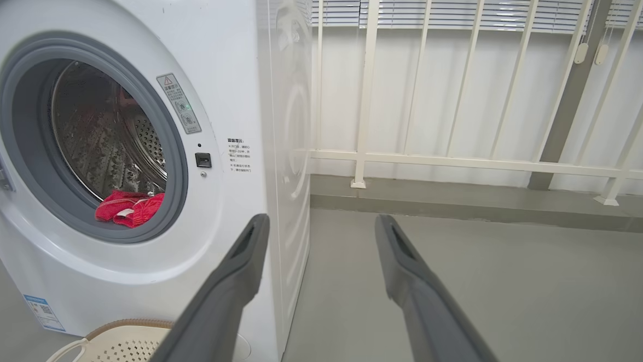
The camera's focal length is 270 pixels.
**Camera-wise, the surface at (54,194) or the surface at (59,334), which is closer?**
The surface at (54,194)

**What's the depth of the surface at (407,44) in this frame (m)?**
1.285 m

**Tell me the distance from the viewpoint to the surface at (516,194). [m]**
1.347 m

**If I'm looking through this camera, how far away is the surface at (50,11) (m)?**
0.342 m

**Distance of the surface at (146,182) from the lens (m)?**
0.790 m

